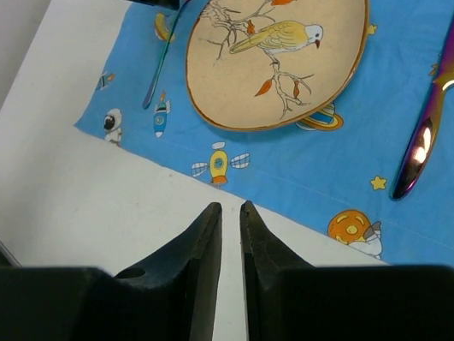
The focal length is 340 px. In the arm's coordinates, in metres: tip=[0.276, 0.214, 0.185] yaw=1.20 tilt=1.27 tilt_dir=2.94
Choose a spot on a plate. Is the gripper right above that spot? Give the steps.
Plate: pixel (278, 38)
Where the gripper would land: (330, 245)
Error right in the image ≈ -0.027 m
Error up in the image ≈ 0.205 m
Image right, in the arm's axes = (cos(yaw), sin(yaw)) = (cos(1.20), sin(1.20)) = (0.362, 0.932)
Image up, in the arm's axes = (-sin(yaw), cos(yaw)) = (-0.932, 0.362)
Move = error right × image right + error up × image up = -0.027 × (0.362, 0.932) + 0.205 × (-0.932, 0.362) = (-0.201, 0.049) m
Target = tip + move = (0.276, 0.214) + (-0.201, 0.049) = (0.075, 0.263) m
Length of the move = √((-0.201)² + 0.049²) = 0.207 m
Lined up (within 0.02 m)? 0.207 ≥ 0.02, so no
